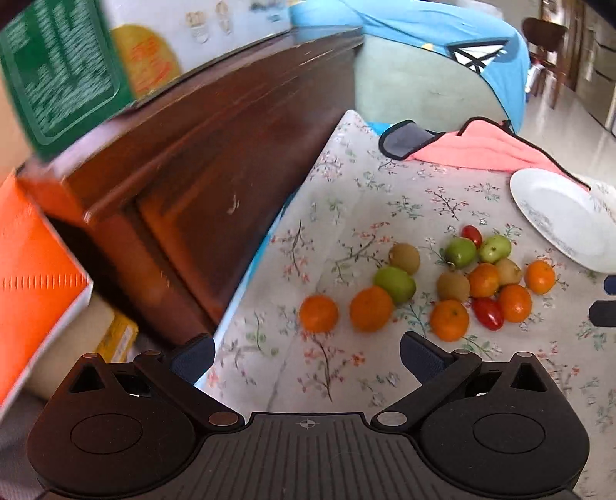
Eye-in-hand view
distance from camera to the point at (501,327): 7.6 inches
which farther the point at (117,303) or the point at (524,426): the point at (117,303)
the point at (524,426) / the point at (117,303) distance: 14.4 inches
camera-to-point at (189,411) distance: 2.4 inches
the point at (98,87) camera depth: 3.2 inches
